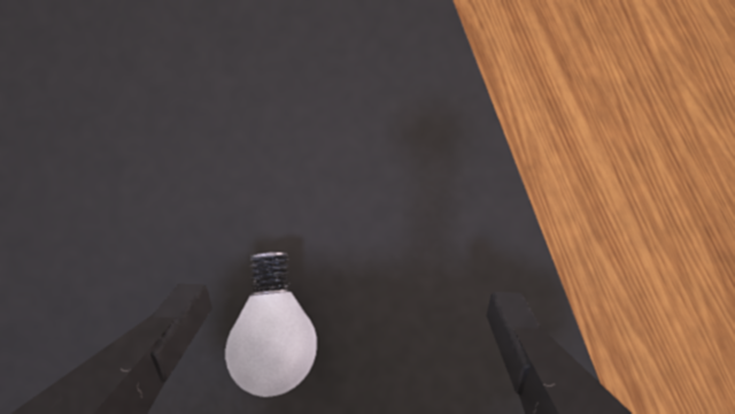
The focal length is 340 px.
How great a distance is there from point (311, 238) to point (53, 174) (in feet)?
0.450

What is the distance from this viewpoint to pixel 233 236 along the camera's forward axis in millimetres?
171

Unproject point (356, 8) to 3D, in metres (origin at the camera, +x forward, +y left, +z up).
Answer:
(0.206, 0.007, 0.120)

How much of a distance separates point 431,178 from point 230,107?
11.7cm

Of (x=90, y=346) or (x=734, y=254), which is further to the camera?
(x=734, y=254)

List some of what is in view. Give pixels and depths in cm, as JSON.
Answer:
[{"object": "bulb", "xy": [270, 334], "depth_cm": 12.9}]

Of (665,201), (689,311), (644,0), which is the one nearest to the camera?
(689,311)

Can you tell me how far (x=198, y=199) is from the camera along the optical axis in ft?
0.574

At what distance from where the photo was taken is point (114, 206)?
173 millimetres

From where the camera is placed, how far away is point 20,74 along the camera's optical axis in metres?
0.188

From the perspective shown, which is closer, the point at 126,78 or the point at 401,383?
the point at 401,383

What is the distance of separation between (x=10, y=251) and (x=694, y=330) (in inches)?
44.13

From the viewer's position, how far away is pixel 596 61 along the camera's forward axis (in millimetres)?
929

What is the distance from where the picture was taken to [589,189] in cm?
84.1

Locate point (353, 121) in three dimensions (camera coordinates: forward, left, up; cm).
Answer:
(18.9, 0.8, 4.7)

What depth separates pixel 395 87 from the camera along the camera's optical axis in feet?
0.638

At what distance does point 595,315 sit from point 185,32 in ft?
2.987

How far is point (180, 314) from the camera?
102 millimetres
